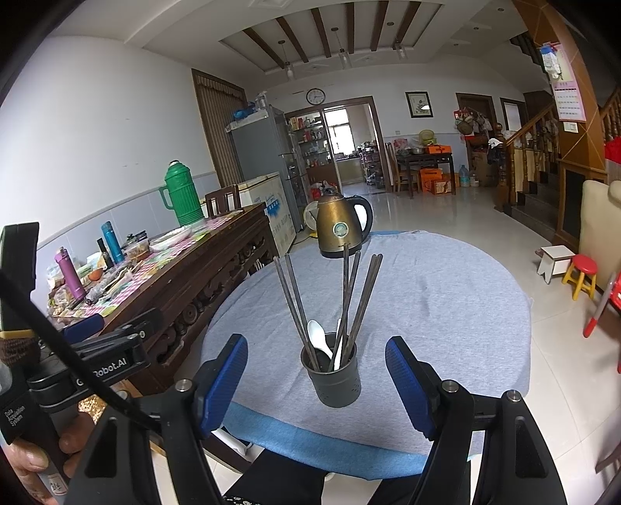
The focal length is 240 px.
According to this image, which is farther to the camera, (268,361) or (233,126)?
(233,126)

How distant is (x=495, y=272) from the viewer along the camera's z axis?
0.52 meters

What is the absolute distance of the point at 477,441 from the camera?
20.8 cm

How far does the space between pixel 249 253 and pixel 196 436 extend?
3.159ft

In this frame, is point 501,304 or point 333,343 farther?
point 501,304

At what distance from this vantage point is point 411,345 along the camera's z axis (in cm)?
40.9

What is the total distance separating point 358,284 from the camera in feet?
2.11

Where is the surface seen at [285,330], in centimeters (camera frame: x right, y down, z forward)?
(-6.8, 13.2, 54.2)

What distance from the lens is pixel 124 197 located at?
3.959 feet

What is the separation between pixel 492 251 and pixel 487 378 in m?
1.96

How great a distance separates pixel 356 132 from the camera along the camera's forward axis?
4269 mm

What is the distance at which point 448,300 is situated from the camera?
1.601 feet

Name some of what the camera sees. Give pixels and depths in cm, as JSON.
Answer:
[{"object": "utensil holder", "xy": [335, 377], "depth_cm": 29.9}, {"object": "white spoon", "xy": [320, 337], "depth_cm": 34.8}, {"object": "round table", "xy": [446, 295], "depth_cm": 50.3}]

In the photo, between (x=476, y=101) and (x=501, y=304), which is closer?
(x=501, y=304)

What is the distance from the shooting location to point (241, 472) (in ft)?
2.04

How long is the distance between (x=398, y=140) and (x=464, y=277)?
4448mm

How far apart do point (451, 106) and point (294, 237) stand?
4.26m

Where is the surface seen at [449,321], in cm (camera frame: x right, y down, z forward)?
(28.0, 9.9, 43.3)
